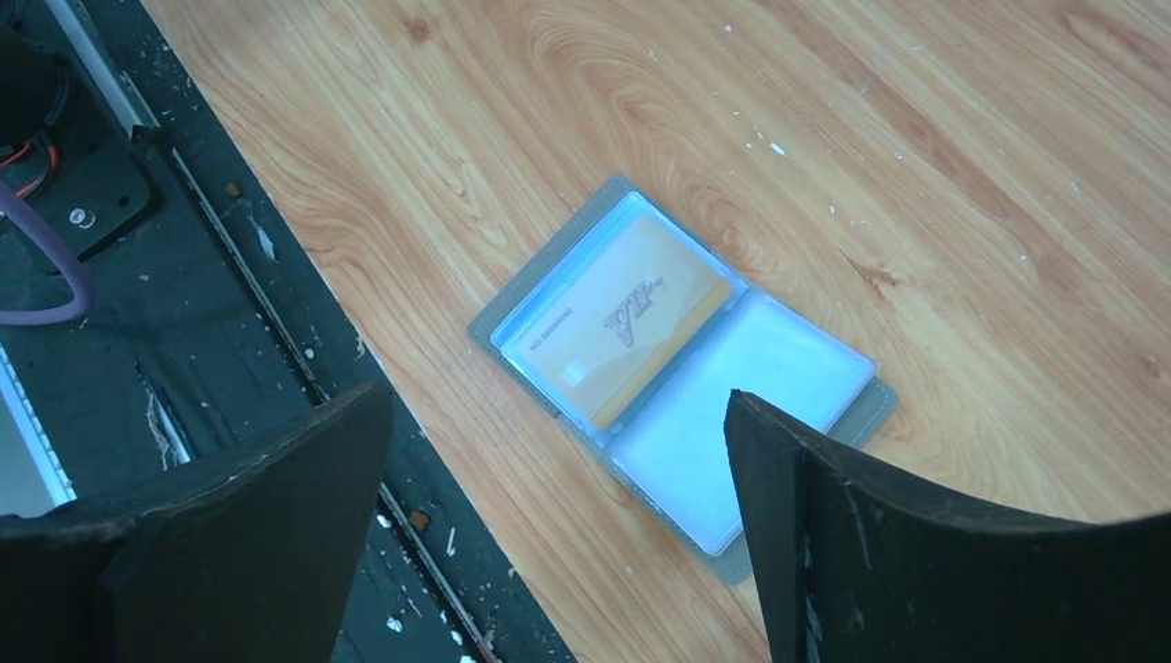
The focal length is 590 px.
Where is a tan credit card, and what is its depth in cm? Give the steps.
Position in the image: (623, 318)
Endpoints: (556, 390), (691, 247)
Apparent span = sqrt((691 - 556)^2 + (390 - 247)^2) = 197 px
True span ≈ 8.6 cm
Depth = focal length * true span / apparent span = 590 * 8.6 / 197 = 25.8 cm
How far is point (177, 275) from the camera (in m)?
0.301
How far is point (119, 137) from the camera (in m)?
0.314
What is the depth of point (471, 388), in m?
0.272
